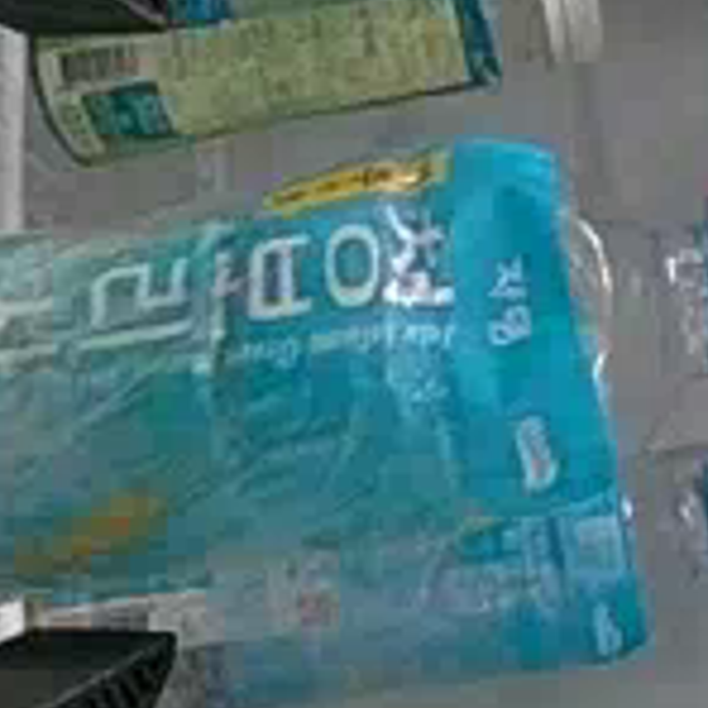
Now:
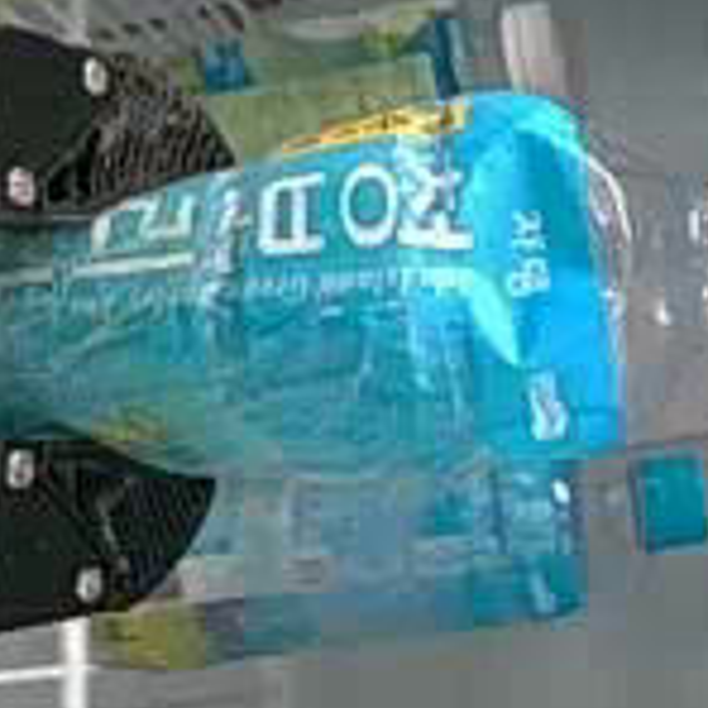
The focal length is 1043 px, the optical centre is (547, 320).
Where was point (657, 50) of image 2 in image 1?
[669, 17]
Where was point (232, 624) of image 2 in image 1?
[216, 674]
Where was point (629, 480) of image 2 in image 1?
[703, 490]
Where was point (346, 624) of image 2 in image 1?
[359, 673]
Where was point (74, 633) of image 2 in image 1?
hidden
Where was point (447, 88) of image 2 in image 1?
[469, 23]
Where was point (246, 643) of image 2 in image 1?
[229, 698]
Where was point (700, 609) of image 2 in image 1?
out of view
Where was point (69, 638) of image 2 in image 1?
hidden
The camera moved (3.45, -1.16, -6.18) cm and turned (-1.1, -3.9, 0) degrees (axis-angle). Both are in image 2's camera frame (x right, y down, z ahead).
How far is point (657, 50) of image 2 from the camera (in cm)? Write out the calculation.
Same point in image 1: (669, 17)
Lens distortion: small
With the camera's turn undone = (669, 17) rotated by (1.1, 3.9, 0) degrees = (743, -8)
Parallax in x = 743 - 657 = 86 px
Pixels from centre = 743 - 547 = 196 px
Depth = (focal length * move right - pixels from centre * move ahead) / parallax = (1043 * 3.45 - 196 * (-6.18)) / 86 = (3598.35 - (-1211.28)) / 86 = 4809.63 / 86 = 55.9 cm
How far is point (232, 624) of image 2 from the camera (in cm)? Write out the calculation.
Same point in image 1: (216, 674)
Lens distortion: small
With the camera's turn undone = (216, 674) rotated by (1.1, 3.9, 0) degrees = (294, 645)
Parallax in x = 294 - 232 = 62 px
Pixels from centre = 294 - 547 = -253 px
Depth = (focal length * move right - pixels from centre * move ahead) / parallax = (1043 * 3.45 - (-253) * (-6.18)) / 62 = (3598.35 - 1563.54) / 62 = 2034.81 / 62 = 32.8 cm
